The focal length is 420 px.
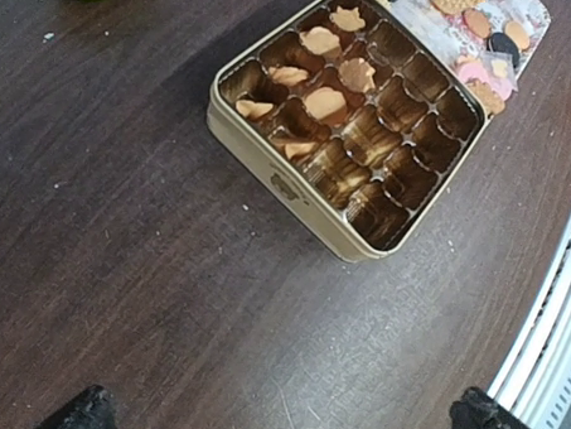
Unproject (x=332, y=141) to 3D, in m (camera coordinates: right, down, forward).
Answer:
(0.035, -0.054, 0.313)

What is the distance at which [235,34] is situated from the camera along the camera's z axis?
1.186 ft

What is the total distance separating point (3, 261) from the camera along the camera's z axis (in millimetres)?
277

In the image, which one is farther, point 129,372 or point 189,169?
point 189,169

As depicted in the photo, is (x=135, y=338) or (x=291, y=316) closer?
(x=135, y=338)

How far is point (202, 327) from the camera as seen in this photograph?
0.31 m

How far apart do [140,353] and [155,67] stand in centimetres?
23.4

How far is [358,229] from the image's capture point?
0.34 m

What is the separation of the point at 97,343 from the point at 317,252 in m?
0.19

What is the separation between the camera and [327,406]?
0.32 meters

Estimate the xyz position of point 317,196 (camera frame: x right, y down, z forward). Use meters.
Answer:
(0.021, -0.012, 0.289)

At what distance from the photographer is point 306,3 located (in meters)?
0.39

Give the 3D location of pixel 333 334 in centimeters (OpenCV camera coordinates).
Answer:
(3.9, 9.7, 33.2)

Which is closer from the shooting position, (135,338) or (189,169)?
(135,338)

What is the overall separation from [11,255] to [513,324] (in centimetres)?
45.8

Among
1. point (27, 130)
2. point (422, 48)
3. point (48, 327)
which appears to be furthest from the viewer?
point (422, 48)

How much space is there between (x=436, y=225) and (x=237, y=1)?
0.926ft

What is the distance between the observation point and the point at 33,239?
287 millimetres

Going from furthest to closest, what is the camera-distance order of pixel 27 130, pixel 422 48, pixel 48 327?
pixel 422 48
pixel 27 130
pixel 48 327

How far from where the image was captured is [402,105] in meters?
0.35

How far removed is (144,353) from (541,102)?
51.1cm

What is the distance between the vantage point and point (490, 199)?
398mm

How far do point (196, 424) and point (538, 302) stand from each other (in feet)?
1.17
